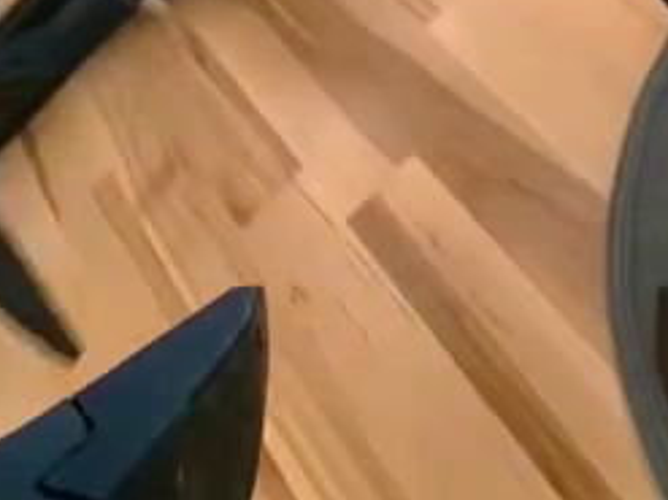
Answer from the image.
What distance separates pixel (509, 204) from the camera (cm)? Approximately 36.1cm.
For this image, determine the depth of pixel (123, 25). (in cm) Its depth is about 52.7cm.
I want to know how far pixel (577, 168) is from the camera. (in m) Estimated at 0.349m.
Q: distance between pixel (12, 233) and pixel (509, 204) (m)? Roughly 0.304m in a straight line.
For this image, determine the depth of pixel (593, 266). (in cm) Close to 33.5cm.
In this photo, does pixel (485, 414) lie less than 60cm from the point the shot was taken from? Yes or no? Yes.
